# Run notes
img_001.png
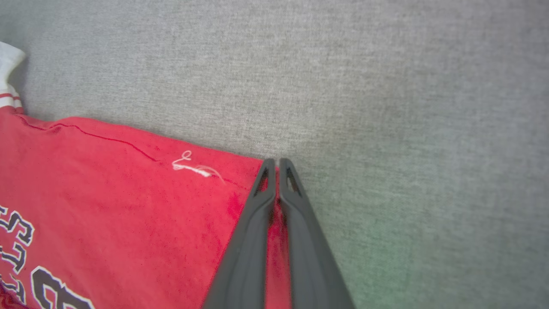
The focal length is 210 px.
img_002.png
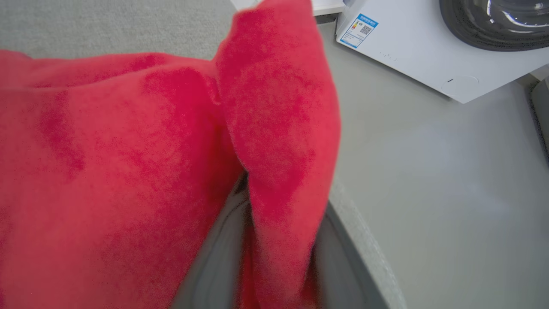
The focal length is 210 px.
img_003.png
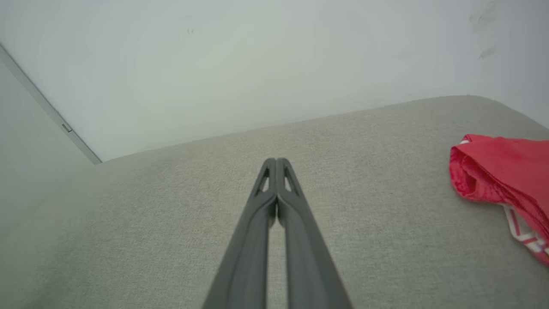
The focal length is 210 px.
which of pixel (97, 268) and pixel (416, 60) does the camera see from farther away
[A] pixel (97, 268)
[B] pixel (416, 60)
B
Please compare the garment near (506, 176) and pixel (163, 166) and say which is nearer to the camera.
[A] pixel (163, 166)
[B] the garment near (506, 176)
B
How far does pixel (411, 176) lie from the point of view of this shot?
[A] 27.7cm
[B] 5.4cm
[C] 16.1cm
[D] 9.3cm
A
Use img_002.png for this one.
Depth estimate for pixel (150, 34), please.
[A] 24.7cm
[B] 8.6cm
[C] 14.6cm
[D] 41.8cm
C
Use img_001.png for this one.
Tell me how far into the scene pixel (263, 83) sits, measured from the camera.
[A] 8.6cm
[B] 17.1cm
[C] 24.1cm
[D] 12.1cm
D
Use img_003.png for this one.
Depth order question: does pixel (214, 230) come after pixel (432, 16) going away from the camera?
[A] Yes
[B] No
B
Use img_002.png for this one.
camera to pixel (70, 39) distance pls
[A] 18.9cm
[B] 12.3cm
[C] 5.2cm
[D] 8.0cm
B
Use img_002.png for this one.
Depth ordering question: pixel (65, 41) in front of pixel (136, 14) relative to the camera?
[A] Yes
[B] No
A
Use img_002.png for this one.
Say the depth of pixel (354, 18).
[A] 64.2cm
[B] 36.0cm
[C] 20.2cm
A
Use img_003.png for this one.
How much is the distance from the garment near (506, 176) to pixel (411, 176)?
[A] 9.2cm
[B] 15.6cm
A
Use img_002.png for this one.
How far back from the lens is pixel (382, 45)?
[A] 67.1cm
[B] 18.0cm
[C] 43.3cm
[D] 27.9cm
A
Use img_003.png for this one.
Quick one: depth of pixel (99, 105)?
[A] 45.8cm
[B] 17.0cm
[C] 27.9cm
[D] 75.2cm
D
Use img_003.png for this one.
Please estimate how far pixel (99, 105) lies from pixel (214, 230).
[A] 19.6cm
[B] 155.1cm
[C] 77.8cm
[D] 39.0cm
C
